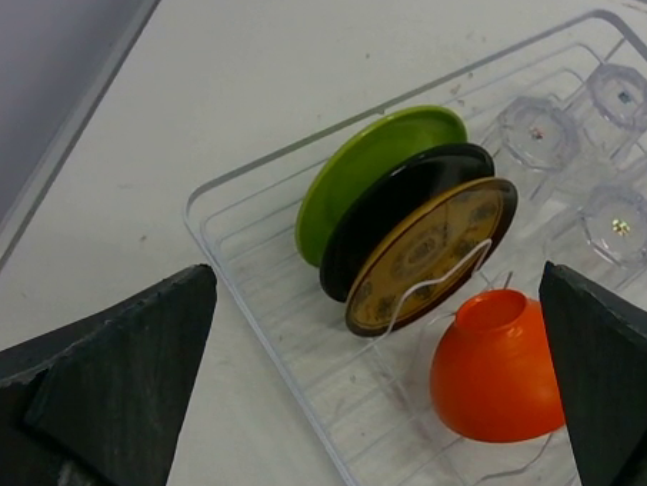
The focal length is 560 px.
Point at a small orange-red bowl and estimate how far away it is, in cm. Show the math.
Location: (494, 389)
Edges: (474, 297), (505, 442)
Size in the image = √((505 - 474)² + (442 - 297)²) = 148 px
Real size ≈ 8.9 cm
Distance from the camera = focal length · real size / size in the image = 560 · 8.9 / 148 = 33.7 cm
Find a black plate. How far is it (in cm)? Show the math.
Location: (440, 167)
Edges: (320, 275), (474, 144)
Size in the image = √((474 - 320)² + (275 - 144)²) = 202 px
Real size ≈ 13.0 cm
Distance from the camera = focal length · real size / size in the image = 560 · 13.0 / 202 = 36.0 cm
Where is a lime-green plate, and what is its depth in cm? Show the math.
Location: (404, 132)
Edges: (296, 233), (445, 108)
Size in the image = √((445 - 296)² + (233 - 108)²) = 194 px
Real size ≈ 12.8 cm
Distance from the camera = focal length · real size / size in the image = 560 · 12.8 / 194 = 36.9 cm
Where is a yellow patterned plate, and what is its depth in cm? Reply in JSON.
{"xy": [443, 230], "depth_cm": 36.5}
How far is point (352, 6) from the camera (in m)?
0.58
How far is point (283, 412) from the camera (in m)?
0.40
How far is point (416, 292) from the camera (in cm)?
39.7
